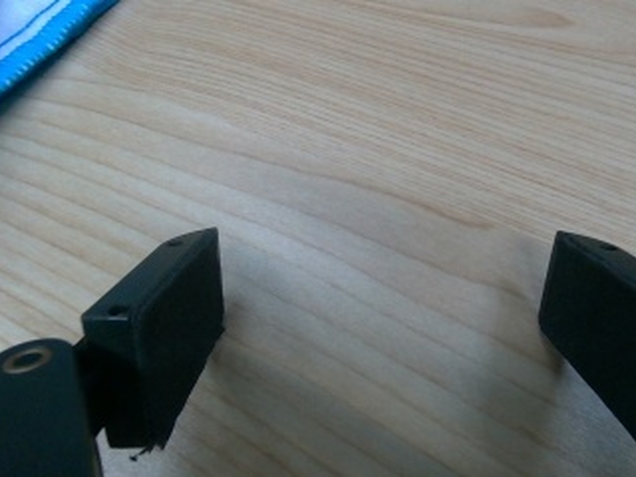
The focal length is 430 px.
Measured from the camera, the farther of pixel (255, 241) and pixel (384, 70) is pixel (384, 70).
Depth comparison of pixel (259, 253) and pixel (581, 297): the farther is pixel (259, 253).
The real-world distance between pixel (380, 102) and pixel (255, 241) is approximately 0.060 m.
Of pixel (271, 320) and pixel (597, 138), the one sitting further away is pixel (597, 138).
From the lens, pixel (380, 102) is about 0.135 m away.
